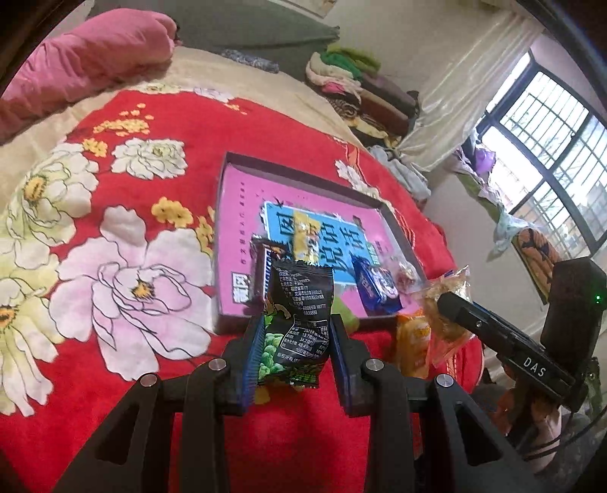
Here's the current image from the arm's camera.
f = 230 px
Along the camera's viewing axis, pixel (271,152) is 16 inches out.
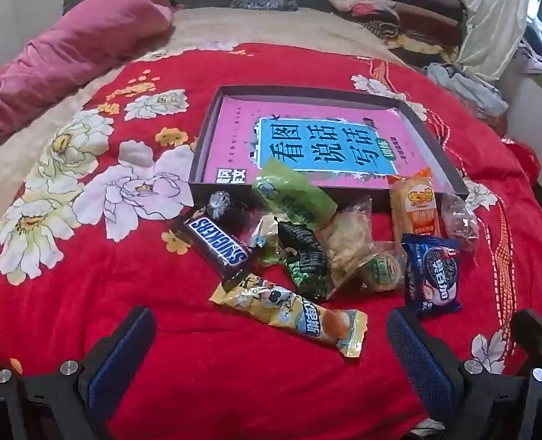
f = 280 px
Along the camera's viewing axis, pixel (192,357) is 7 inches out.
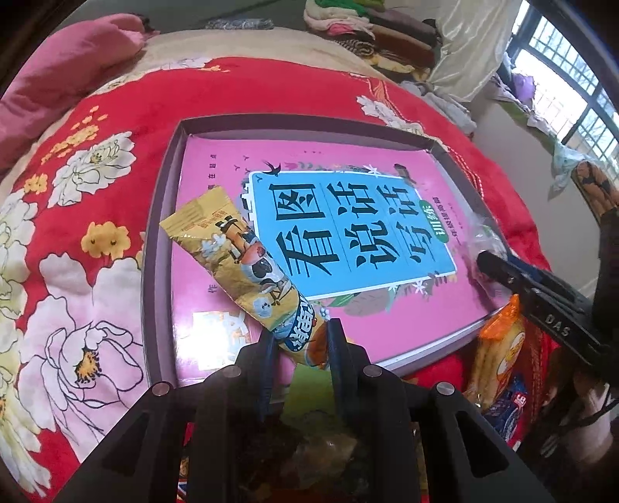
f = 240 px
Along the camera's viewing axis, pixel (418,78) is 45 inches out.
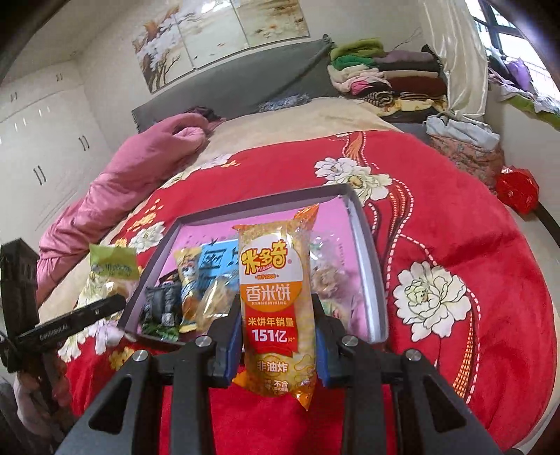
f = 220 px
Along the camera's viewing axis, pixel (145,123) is 68 inches out.
